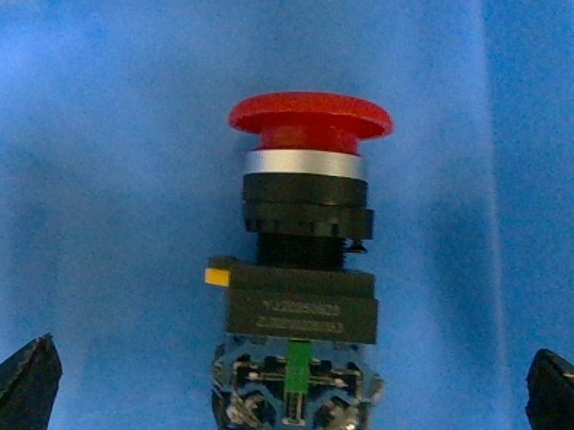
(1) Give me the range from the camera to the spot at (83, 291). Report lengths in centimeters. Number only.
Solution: 15.1
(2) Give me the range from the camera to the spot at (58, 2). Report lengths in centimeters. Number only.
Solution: 15.9
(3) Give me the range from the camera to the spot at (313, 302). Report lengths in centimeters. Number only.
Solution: 12.1
